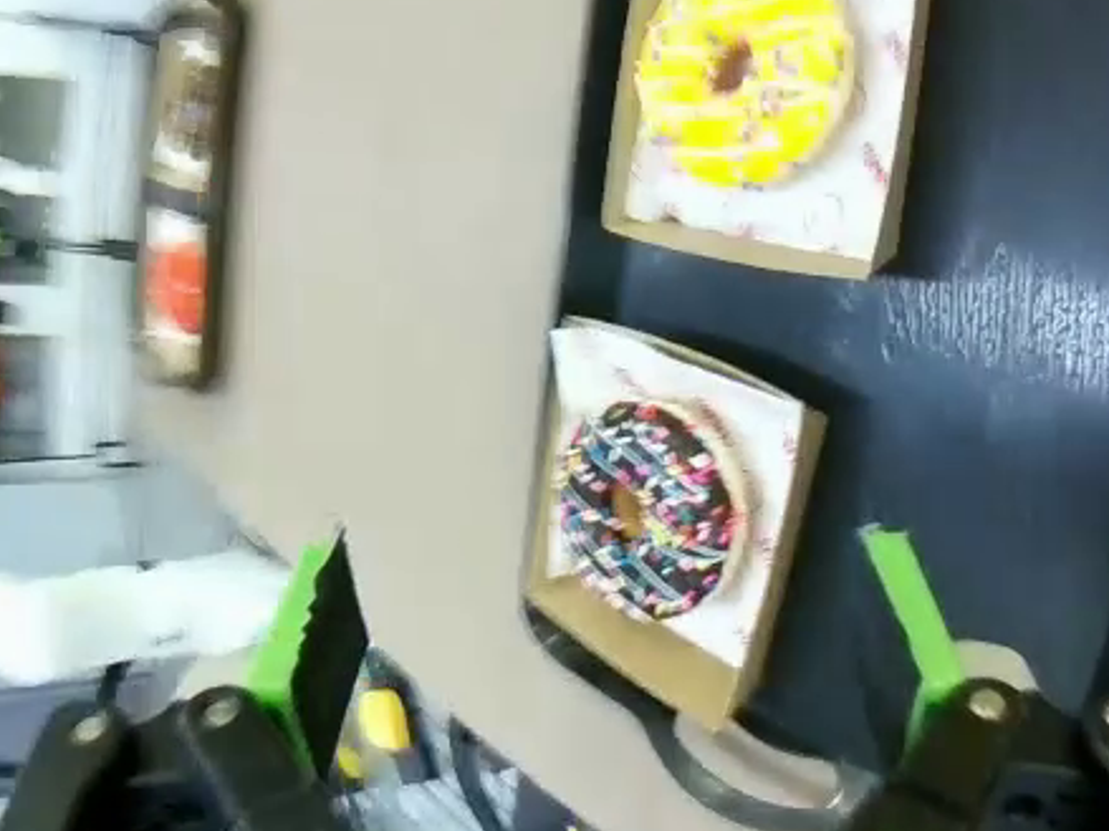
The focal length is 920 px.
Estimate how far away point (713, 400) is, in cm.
35.9
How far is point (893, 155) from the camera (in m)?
0.307
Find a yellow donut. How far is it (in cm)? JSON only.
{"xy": [746, 79], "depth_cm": 32.9}
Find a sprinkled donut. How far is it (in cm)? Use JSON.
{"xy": [650, 486], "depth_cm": 36.0}
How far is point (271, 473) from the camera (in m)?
0.736
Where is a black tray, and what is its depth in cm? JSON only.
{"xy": [1016, 382], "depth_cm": 29.0}
